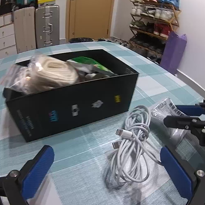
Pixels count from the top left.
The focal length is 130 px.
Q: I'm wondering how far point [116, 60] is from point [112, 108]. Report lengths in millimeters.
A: It comes to 85 millimeters.
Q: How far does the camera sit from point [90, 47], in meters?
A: The depth is 0.507 meters.
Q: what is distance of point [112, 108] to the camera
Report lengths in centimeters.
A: 19.3 centimeters, roughly.
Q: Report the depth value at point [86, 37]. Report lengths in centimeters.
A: Somewhere near 226.4 centimeters.
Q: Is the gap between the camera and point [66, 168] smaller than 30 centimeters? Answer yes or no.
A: yes
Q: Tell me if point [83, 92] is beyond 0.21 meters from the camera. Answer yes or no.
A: no
